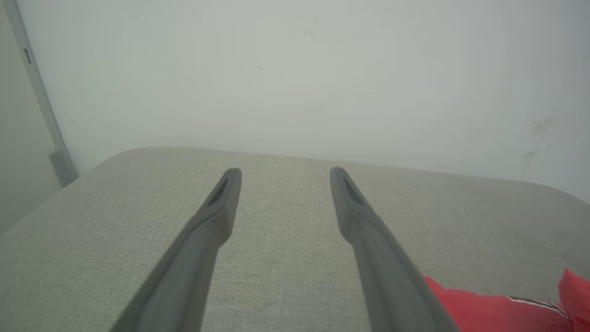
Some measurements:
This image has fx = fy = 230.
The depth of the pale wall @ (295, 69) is 58.3 centimetres.
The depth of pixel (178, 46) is 56.5 centimetres.
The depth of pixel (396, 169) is 50.2 centimetres.
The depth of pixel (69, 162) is 73.7 centimetres.
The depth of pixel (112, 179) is 38.5 centimetres.
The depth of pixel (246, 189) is 38.1 centimetres.
